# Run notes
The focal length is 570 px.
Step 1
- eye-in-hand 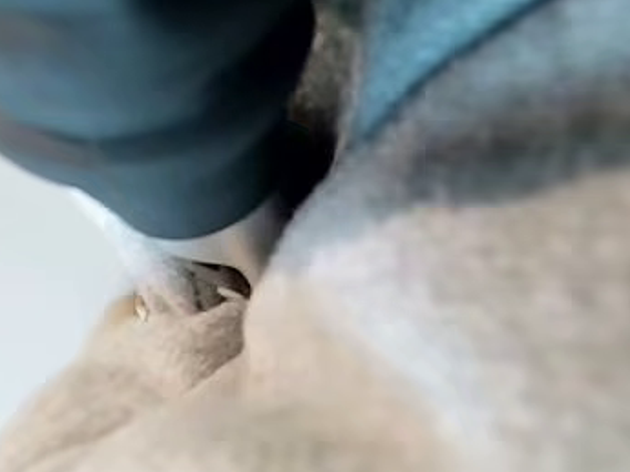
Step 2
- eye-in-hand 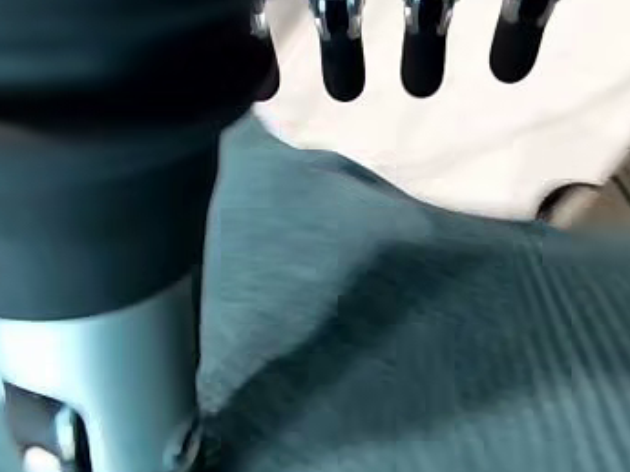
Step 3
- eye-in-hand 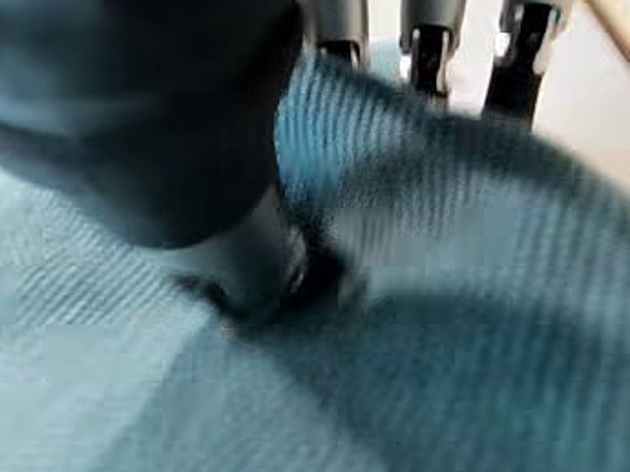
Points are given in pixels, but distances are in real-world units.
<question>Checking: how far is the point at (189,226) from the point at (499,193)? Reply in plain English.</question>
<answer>Estimated: 6.6 cm.</answer>
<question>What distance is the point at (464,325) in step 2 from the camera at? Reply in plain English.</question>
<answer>8.7 cm, roughly.</answer>
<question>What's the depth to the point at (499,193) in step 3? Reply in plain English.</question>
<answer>Roughly 12.0 cm.</answer>
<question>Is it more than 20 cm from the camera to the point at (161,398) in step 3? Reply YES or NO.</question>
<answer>NO.</answer>
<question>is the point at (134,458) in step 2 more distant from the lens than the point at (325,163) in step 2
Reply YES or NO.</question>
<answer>NO.</answer>
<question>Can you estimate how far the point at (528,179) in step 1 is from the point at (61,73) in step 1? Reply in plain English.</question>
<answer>~5.2 cm</answer>
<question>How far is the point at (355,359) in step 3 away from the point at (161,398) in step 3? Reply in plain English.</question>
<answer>Looks like 5.1 cm.</answer>
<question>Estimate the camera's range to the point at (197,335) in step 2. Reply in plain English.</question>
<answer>Estimated at 7.7 cm.</answer>
